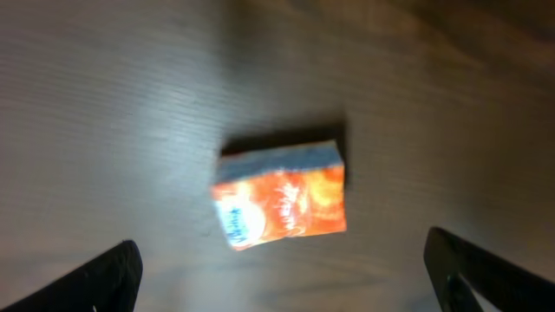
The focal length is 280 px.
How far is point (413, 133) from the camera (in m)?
0.18
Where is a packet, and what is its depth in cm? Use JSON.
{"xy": [278, 185], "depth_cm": 15.4}
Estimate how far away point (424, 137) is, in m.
0.18
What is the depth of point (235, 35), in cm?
14.3
